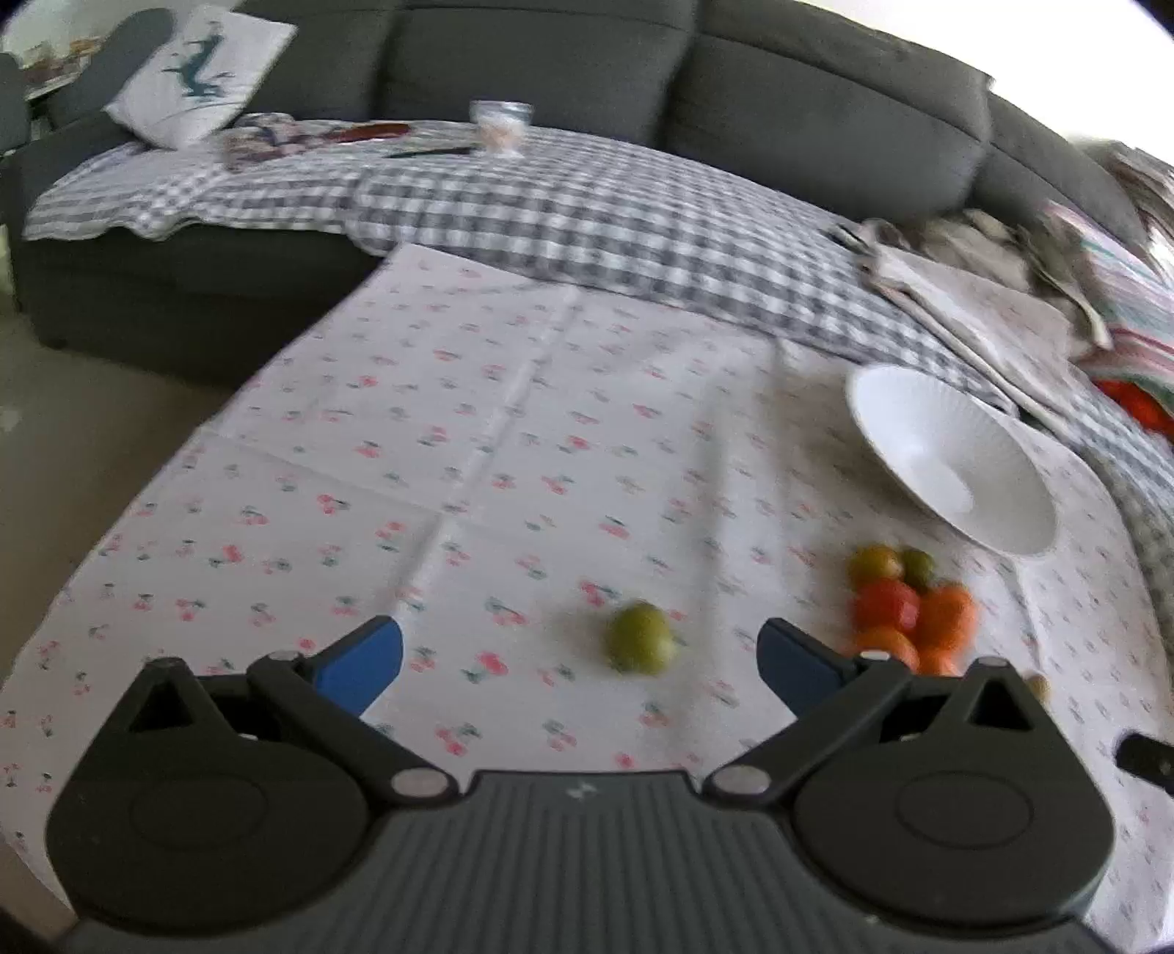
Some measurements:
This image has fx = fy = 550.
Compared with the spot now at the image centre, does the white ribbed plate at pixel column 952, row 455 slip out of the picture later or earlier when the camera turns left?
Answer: Earlier
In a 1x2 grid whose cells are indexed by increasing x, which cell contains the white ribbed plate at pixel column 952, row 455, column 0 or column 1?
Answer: Column 1
